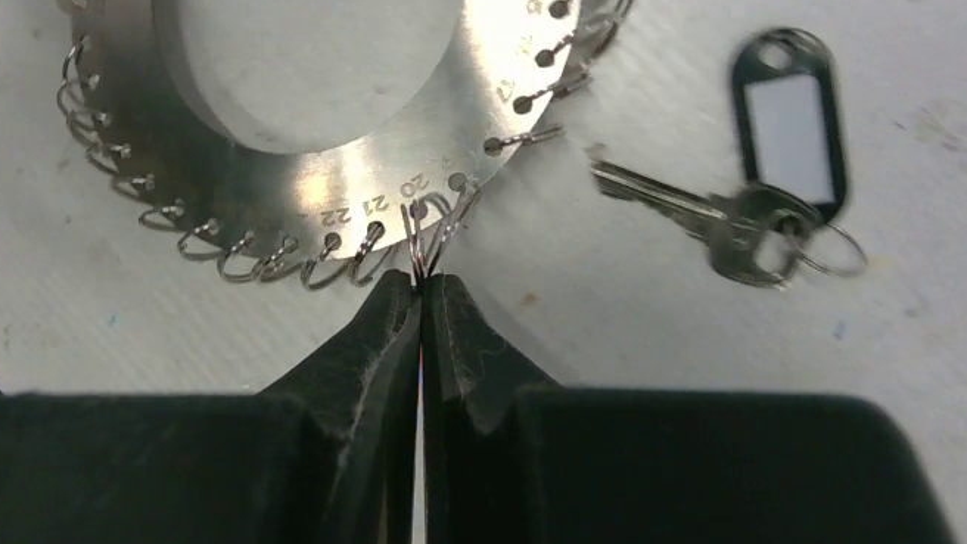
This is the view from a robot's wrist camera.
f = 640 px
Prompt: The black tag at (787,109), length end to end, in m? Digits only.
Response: 0.039

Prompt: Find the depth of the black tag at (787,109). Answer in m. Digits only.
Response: 0.149

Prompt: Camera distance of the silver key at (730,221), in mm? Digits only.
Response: 154

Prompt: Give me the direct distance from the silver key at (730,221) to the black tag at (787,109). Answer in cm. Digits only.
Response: 2.9

